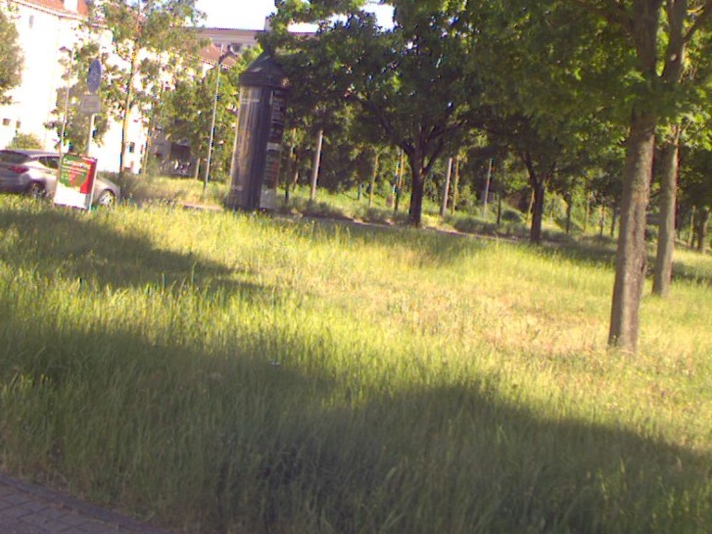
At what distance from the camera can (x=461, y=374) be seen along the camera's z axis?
6.55 m

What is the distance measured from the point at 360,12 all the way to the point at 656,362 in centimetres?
2184

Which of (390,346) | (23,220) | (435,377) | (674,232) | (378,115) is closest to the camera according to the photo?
(435,377)

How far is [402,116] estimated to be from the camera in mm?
27808

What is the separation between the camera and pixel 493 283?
1676 centimetres

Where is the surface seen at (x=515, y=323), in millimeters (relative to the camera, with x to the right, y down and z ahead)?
(1934, 652, 12201)

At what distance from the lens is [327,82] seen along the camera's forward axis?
29637 millimetres

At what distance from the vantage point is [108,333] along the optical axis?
619 cm

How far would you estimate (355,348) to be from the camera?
22.2 feet

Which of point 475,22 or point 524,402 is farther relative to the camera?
point 475,22

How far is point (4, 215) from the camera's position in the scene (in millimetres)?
13213

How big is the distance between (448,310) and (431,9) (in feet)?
12.8

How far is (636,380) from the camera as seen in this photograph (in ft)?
29.2

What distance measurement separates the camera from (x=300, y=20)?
2895cm

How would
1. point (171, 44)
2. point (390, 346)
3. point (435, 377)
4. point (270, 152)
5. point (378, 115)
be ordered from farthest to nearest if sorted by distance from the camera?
point (171, 44) > point (378, 115) > point (270, 152) > point (390, 346) > point (435, 377)

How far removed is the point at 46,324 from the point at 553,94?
241 inches

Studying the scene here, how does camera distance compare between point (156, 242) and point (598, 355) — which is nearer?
point (598, 355)

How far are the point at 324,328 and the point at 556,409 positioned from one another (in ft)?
6.29

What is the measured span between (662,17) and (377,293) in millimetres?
5239

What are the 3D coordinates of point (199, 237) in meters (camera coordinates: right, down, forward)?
(-2.50, -0.45, 15.17)

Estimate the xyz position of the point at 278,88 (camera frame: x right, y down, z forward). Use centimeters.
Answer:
(-231, -508, 2820)

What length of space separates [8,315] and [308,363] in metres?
2.09

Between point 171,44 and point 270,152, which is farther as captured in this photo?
point 171,44
